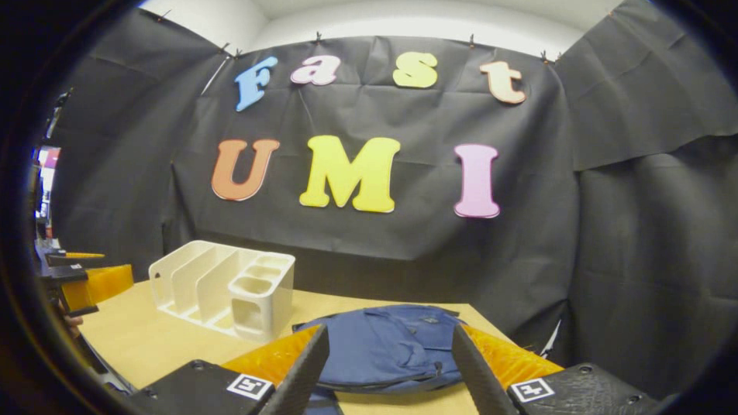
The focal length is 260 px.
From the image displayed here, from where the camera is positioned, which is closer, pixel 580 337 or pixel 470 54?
pixel 580 337

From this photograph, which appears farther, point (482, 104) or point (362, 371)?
point (482, 104)

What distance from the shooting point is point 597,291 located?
50.5 cm

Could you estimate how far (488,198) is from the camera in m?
0.761

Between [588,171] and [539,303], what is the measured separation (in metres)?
0.604

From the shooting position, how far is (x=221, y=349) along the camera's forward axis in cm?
34.4

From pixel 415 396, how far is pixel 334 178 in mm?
795

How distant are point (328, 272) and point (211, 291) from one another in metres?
0.465

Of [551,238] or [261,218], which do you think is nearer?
[551,238]

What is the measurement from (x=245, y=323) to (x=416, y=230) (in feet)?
2.034

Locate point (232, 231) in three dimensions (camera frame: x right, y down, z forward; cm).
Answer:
(-56.8, 10.5, 90.7)

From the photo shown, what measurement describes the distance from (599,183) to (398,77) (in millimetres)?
916

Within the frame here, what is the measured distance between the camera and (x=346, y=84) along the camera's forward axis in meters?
0.939

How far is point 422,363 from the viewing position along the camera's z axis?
0.283 meters

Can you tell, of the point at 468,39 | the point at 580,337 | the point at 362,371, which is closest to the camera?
the point at 362,371

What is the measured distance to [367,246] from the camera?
845mm

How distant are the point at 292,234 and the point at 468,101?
2.927 feet

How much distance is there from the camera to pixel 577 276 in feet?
2.061

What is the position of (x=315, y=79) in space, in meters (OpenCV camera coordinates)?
(-0.255, -0.657, 0.959)

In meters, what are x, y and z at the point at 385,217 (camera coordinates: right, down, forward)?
(0.058, 0.041, 0.853)

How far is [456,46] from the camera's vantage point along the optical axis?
2.877ft

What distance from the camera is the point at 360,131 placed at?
2.947 ft

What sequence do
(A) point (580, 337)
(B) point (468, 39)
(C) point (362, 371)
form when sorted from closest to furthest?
(C) point (362, 371) → (A) point (580, 337) → (B) point (468, 39)
